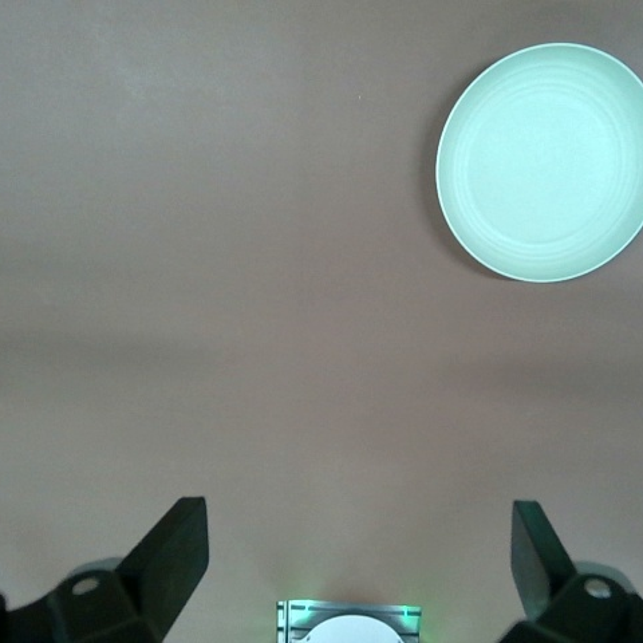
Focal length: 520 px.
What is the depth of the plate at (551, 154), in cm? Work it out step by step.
Real size ≈ 22.6 cm
Edge pixels: (465, 248), (636, 77)
Apparent size = √((636 − 465)² + (248 − 77)²) = 242 px
Depth = focal length × real size / apparent size = 520 × 22.6 / 242 = 48.6 cm
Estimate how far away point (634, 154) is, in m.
0.52
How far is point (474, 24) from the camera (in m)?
0.49
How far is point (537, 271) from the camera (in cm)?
54.1
